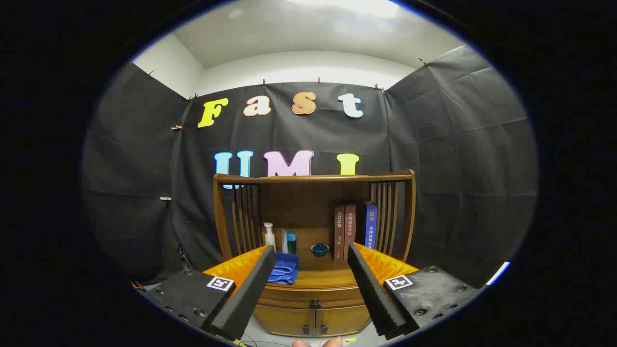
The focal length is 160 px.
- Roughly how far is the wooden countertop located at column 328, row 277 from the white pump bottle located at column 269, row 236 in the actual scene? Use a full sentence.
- distance from the wooden countertop located at column 328, row 277 to the white pump bottle located at column 269, row 236 is roughly 292 millimetres
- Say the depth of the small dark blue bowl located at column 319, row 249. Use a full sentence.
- Measured from the camera, the small dark blue bowl located at column 319, row 249 is 610 millimetres away.
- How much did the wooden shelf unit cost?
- Can't tell from the photo
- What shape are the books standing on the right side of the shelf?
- Tall and rectangular
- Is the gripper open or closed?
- The gripper is open.
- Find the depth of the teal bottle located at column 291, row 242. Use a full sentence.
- The camera sees the teal bottle located at column 291, row 242 at a depth of 575 millimetres.
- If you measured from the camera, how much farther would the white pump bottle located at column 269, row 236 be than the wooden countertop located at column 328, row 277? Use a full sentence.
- The white pump bottle located at column 269, row 236 is farther from the camera than the wooden countertop located at column 328, row 277 by 145 millimetres.
